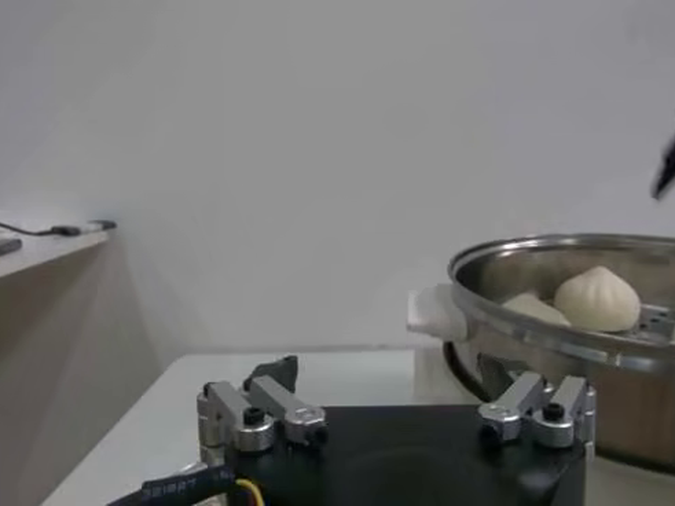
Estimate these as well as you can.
the depth at the point at (307, 84), in mm?
634 mm
What's the 3D distance the point at (33, 164) to the point at (307, 84), in mm?
432 mm
Give the depth of the point at (33, 164) relative to the camera. Give it in mm.
703 mm
closer one? the point at (135, 447) / the point at (173, 169)
the point at (135, 447)
